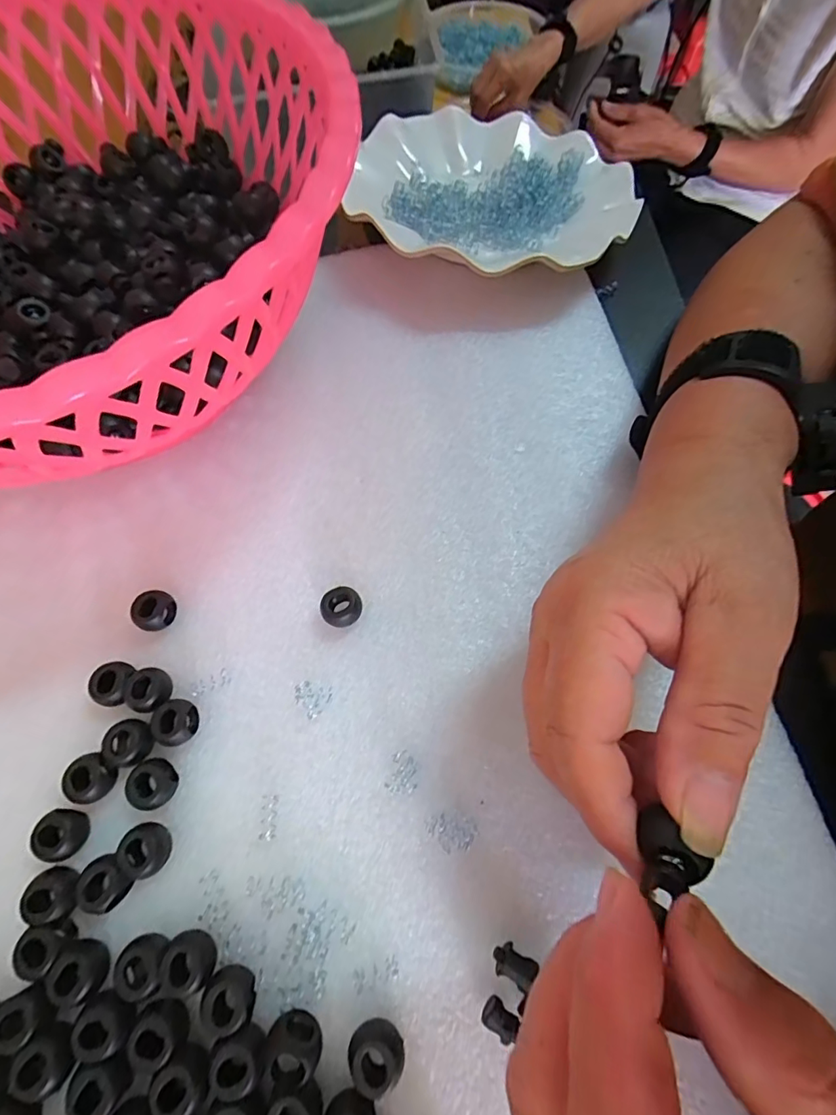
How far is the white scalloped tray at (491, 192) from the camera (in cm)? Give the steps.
Opposite edges: (356, 157), (635, 226)
Physical size ≈ 18.0 cm
Size in the image = sqrt((635 - 356)^2 + (226 - 157)^2) = 287 px
Focal length ≈ 480 px
Distance from the camera = focal length * physical size / size in the image = 480 * 18.0 / 287 = 30.1 cm
